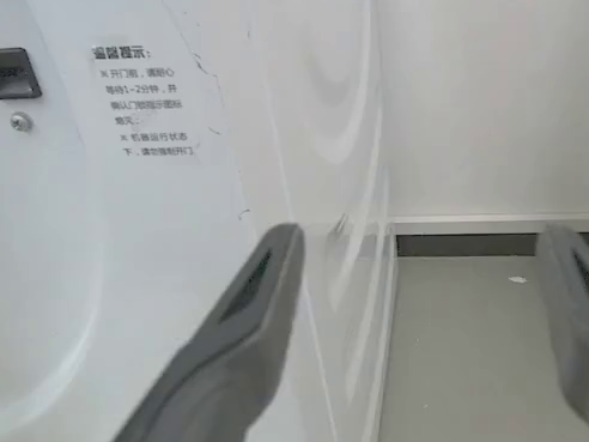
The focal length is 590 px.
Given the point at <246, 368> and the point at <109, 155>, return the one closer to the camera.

the point at <246, 368>

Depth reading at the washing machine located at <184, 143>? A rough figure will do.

25 centimeters

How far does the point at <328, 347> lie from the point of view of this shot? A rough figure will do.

41 centimeters

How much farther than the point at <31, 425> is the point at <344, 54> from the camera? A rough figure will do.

11 centimeters

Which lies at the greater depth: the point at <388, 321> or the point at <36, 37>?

the point at <388, 321>

